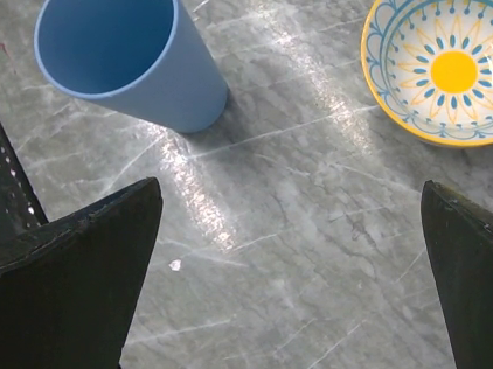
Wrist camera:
> If the light-blue cup were pushed farther away from the gripper in the camera view, which side of the gripper would it end up on, right or left?
left
> Which way must the camera pan, right or left, for the light-blue cup to leave the frame without ever passing the middle?
right
